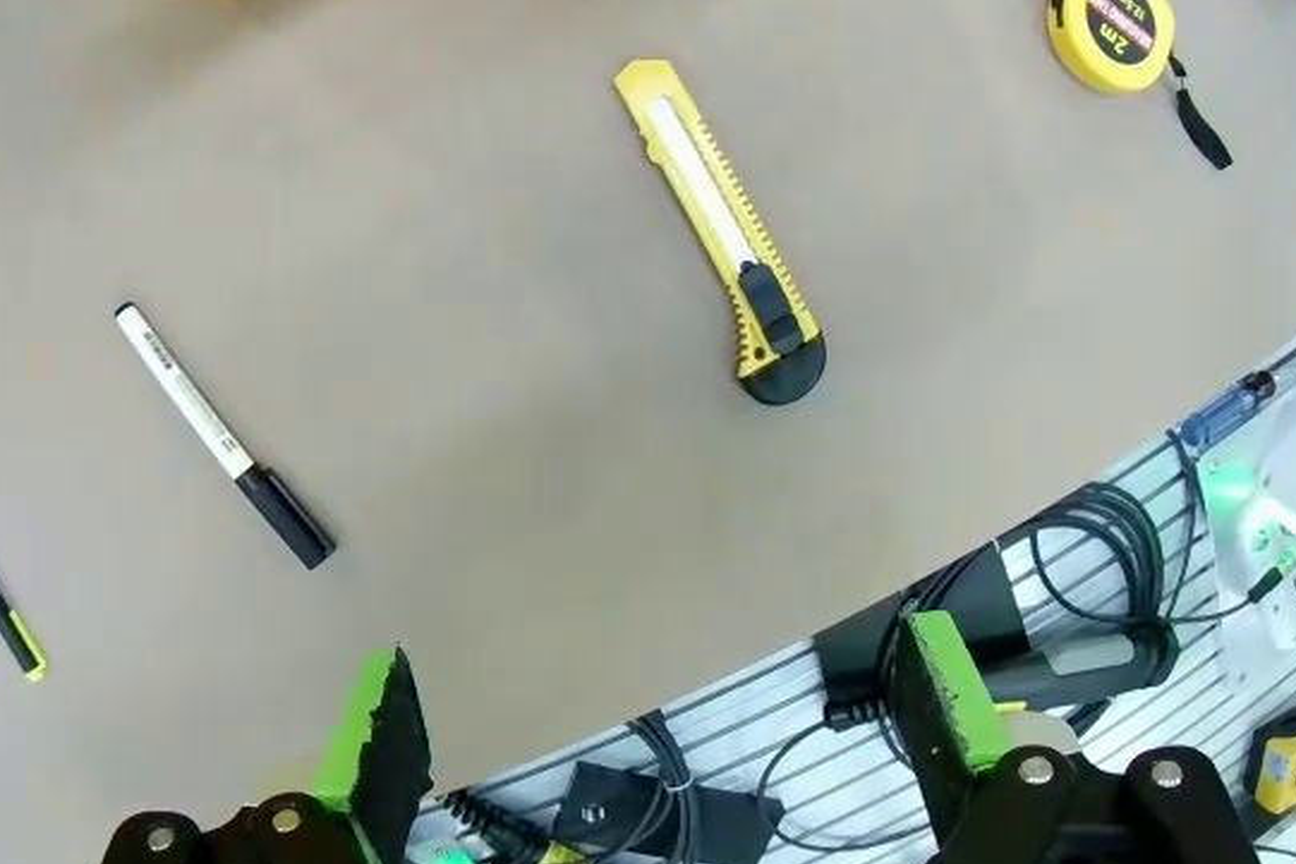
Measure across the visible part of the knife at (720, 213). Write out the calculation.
Real size ≈ 14.3 cm
Edges: (656, 61), (798, 399)
Apparent size = √((798 − 656)² + (399 − 61)²) = 367 px
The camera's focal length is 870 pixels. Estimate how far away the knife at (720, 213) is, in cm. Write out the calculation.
Depth = focal length × real size / apparent size = 870 × 14.3 / 367 = 33.9 cm
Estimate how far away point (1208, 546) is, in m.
0.529
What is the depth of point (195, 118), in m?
0.317
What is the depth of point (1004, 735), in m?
0.098
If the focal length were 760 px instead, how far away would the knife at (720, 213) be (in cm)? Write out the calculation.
Depth = focal length × real size / apparent size = 760 × 14.3 / 367 = 29.6 cm
